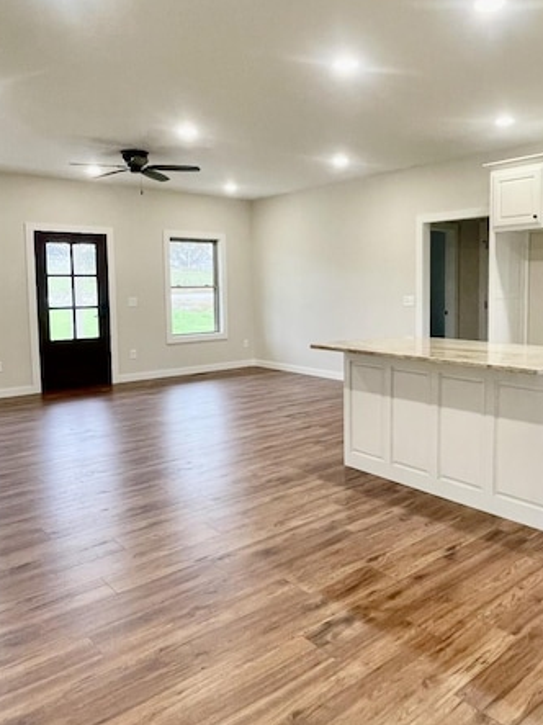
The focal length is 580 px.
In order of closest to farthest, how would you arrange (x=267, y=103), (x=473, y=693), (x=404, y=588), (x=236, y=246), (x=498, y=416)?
(x=473, y=693) → (x=404, y=588) → (x=498, y=416) → (x=267, y=103) → (x=236, y=246)

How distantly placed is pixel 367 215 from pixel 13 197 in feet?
14.7

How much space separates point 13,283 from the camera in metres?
7.52

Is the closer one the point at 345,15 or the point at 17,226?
the point at 345,15

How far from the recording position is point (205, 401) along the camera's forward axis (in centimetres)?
692

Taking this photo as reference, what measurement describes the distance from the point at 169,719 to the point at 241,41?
11.0 feet

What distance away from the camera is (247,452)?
482 centimetres

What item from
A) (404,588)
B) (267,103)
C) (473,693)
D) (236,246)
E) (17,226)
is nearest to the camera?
(473,693)

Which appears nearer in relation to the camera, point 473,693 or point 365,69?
point 473,693

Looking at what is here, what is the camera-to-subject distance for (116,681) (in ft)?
7.13

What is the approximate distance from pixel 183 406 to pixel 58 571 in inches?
146

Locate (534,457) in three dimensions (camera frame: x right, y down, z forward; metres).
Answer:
(1.46, 0.51, 3.10)

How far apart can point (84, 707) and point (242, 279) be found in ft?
25.6

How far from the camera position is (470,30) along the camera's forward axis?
3.10 m

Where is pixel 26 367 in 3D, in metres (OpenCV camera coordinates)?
(-3.10, 0.03, 7.75)

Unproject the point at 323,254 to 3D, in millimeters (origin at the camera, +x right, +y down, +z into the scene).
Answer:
(774, -1577, 8189)

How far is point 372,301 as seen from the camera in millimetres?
7565

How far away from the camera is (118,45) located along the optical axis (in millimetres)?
3471

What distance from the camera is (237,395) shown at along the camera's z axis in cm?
725

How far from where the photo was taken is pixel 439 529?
10.5ft

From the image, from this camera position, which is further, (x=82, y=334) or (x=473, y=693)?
(x=82, y=334)

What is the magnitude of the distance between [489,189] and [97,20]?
4.11 meters

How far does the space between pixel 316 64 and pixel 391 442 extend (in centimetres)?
258
